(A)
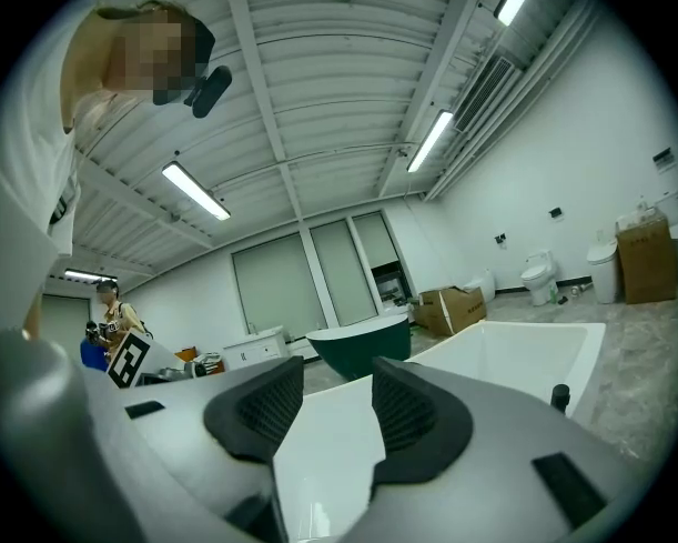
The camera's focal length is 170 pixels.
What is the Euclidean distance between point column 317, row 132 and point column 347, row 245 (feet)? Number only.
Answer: 7.3
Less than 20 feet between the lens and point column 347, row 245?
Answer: Yes
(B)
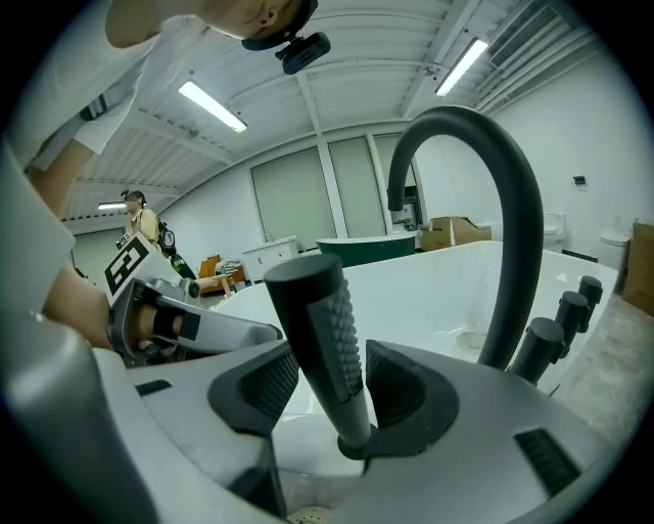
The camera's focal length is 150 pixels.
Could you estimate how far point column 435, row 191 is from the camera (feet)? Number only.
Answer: 8.6
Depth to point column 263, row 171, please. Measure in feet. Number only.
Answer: 10.0
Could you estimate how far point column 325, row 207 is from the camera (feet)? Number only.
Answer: 10.2
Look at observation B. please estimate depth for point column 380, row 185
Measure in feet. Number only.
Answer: 9.4
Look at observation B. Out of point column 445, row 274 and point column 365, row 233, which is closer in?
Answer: point column 445, row 274
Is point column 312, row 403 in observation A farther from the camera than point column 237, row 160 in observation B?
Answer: No
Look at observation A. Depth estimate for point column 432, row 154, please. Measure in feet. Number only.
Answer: 8.5
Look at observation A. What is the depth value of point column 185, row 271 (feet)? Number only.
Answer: 9.9
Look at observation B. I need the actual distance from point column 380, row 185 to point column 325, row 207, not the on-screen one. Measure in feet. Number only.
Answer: 4.0
